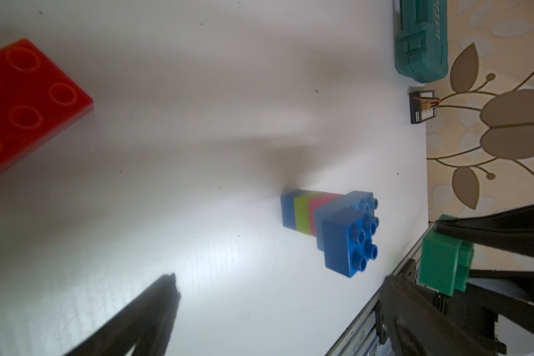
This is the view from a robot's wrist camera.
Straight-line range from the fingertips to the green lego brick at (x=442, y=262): 12.1 centimetres.
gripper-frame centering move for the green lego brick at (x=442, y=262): Right 11.1 centimetres, down 3.0 centimetres.
